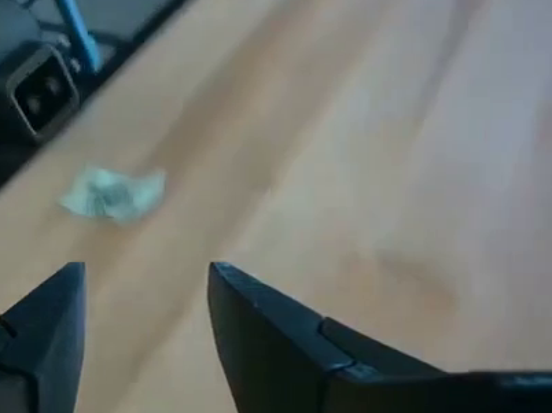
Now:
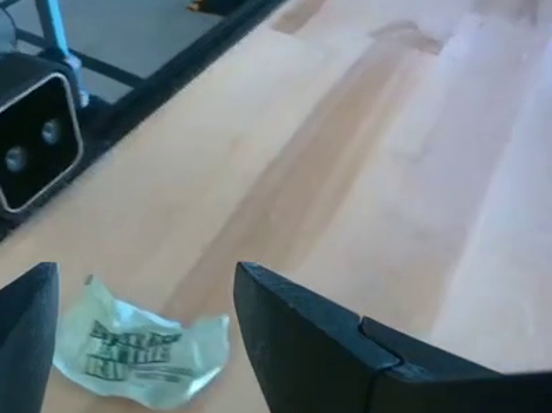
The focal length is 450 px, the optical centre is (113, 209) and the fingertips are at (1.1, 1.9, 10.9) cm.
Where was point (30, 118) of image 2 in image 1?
[38, 77]
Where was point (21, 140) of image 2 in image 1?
[34, 90]
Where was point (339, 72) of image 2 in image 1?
[264, 13]
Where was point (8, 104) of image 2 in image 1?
[24, 78]
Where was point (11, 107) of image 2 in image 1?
[26, 78]
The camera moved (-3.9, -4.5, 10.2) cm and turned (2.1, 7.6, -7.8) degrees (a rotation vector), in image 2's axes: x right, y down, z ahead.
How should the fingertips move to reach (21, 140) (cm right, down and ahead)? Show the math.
Match in image 1: (34, 90)
Lens distortion: small
With the camera's turn undone = (34, 90) rotated by (-2.1, -7.6, 7.8) degrees = (-12, 90)
Parallax in y = 90 − 140 = -50 px
Pixels from centre = 90 − 209 = -119 px
Depth = (focal length × move down − pixels from centre × move ahead) / parallax = (450 × (-4.5) − (-119) × 10.2) / (-50) = (-2025 − (-1213.8)) / (-50) = -811.2 / (-50) = 16.2 cm
Right of the camera = (x − centre x) × depth / focal length = (21 − 113) × 16.2 / 450 = -3.3 cm
Down from the camera = (y − centre y) × depth / focal length = (140 − 209) × 16.2 / 450 = -2.5 cm
From the fingertips = (right, down, depth) − fingertips = (-3.3, -2.5, 16.2) − (1.1, 1.9, 10.9) = (-4.4, -4.4, 5.3) cm
Between the fingers? no
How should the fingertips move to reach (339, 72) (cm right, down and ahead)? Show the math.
Match in image 1: (264, 13)
Lens distortion: small
With the camera's turn undone = (264, 13) rotated by (-2.1, -7.6, 7.8) degrees = (221, 56)
Parallax in x = 221 − 339 = -118 px
Pixels from centre = 221 − 113 = 108 px
Depth = (focal length × move right − pixels from centre × move ahead) / parallax = (450 × (-3.9) − 108 × 10.2) / (-118) = (-1755 − 1101.6) / (-118) = -2856.6 / (-118) = 24.2 cm
Right of the camera ≈ 12.3 cm
Down from the camera ≈ -7.5 cm
From the fingertips = (right, down, depth) − fingertips = (12.3, -7.5, 24.2) − (1.1, 1.9, 10.9) = (11.2, -9.4, 13.3) cm
Between the fingers? no
